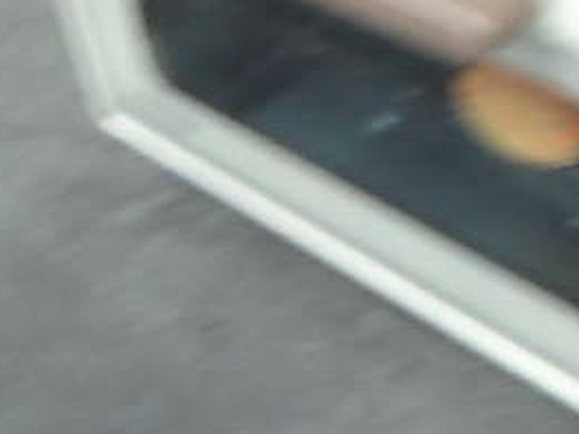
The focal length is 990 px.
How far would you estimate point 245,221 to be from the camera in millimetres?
452

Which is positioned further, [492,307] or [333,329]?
[333,329]

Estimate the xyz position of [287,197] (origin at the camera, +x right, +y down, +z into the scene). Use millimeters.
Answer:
(-1, -8, 402)

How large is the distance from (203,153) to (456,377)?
141 millimetres

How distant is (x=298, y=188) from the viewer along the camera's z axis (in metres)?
0.394

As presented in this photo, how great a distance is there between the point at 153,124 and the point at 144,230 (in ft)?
0.168

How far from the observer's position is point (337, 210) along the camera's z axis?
1.254 ft

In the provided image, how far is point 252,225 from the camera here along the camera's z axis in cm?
45.0

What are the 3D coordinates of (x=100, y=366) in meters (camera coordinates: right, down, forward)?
(-0.078, 0.062, 0.408)

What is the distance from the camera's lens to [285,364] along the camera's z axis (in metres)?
0.400

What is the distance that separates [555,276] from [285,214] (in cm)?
13.0

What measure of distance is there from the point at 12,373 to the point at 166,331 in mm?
66

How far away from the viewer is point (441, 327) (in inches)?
15.92

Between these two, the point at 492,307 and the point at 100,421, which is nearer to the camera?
the point at 492,307

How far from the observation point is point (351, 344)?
1.323 feet

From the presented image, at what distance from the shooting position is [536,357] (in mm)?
351

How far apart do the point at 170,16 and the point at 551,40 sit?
0.202 metres

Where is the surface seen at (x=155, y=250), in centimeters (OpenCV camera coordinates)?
(-6.1, 1.5, 44.6)

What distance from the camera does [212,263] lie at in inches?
17.25

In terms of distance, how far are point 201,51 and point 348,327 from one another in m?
0.136
